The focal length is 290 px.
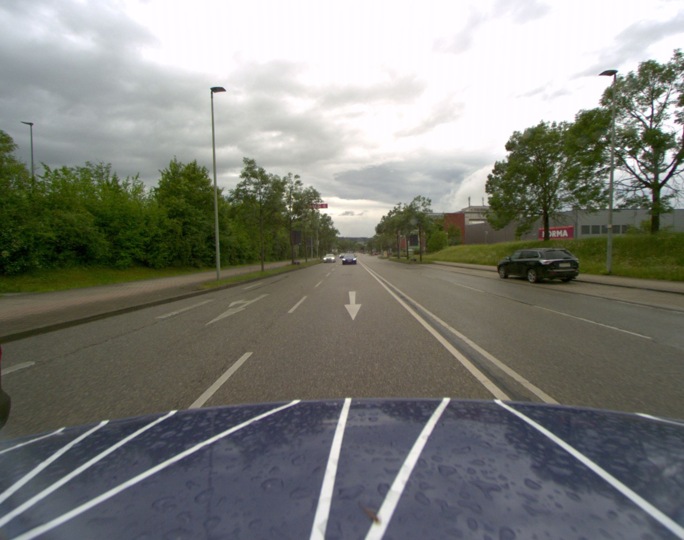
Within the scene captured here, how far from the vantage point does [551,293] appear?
11.2 m

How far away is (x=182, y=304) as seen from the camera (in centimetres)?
1047

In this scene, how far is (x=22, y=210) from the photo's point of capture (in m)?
13.4

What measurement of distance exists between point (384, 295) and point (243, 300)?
5.14 m

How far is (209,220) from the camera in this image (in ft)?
95.4

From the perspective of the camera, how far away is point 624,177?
16.5m

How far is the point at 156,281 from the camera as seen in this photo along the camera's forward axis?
54.3 feet

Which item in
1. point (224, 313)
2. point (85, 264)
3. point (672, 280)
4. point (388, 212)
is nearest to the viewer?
point (224, 313)

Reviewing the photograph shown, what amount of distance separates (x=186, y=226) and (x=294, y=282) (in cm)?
1294

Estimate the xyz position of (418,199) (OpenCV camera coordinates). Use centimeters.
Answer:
(1036, -946, 3836)

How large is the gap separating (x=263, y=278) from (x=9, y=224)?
1134 cm

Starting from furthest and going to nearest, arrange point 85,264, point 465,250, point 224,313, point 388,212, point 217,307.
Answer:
1. point 388,212
2. point 465,250
3. point 85,264
4. point 217,307
5. point 224,313

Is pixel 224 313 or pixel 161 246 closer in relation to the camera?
pixel 224 313

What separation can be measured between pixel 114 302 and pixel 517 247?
113 ft

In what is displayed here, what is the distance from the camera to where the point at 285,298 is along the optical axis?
10.9 m

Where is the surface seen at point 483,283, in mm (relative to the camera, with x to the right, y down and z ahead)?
(7166, 643, 14605)

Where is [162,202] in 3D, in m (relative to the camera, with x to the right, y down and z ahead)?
(-15.15, -5.71, 24.70)

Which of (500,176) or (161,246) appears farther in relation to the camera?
(500,176)

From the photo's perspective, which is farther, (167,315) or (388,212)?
(388,212)

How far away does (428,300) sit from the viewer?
31.0 feet

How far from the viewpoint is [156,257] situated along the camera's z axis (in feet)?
69.8

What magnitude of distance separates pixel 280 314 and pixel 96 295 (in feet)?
28.5

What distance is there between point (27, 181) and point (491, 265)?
107 feet
